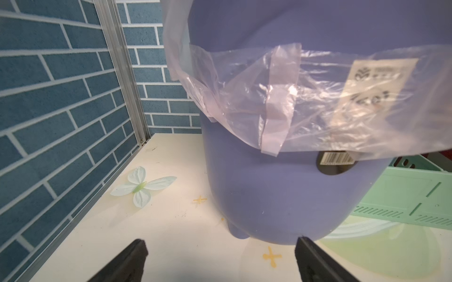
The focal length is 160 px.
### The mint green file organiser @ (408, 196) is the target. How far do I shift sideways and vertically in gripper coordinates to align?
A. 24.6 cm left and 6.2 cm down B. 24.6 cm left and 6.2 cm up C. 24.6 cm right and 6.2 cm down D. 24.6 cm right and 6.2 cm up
C. 24.6 cm right and 6.2 cm down

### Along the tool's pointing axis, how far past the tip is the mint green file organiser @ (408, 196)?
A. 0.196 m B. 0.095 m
B. 0.095 m

